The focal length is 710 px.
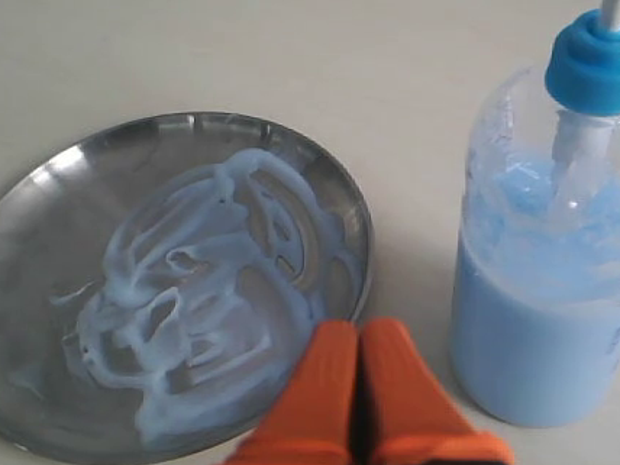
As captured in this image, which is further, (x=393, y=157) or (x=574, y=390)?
(x=393, y=157)

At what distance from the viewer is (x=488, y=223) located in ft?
0.93

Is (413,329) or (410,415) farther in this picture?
(413,329)

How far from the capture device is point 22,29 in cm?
63.3

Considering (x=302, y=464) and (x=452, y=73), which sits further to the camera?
(x=452, y=73)

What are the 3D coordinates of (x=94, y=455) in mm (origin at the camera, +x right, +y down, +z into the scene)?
(-106, 110, 373)

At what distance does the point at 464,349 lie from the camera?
14.26 inches

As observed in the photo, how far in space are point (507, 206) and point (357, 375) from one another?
185 mm

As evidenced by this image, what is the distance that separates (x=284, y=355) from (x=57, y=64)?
1.127 ft

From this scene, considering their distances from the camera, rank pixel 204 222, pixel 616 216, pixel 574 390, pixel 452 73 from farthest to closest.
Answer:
pixel 452 73, pixel 204 222, pixel 574 390, pixel 616 216

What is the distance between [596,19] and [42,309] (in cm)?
34.7

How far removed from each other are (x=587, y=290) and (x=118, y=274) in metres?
0.28

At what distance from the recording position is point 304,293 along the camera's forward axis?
431 millimetres

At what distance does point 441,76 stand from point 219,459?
0.33 metres

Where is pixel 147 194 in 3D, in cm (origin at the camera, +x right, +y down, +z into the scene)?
(-10.9, -2.6, 48.6)

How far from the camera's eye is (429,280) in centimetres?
43.5

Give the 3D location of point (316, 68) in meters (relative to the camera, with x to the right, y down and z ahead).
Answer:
(0.005, -0.133, 0.570)

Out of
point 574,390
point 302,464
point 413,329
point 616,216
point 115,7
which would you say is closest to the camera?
point 302,464

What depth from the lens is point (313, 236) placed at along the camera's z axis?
456 mm

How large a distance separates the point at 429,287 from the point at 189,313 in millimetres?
143

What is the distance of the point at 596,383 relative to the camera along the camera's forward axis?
342mm

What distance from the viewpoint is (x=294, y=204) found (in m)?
0.47

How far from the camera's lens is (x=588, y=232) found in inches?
10.06
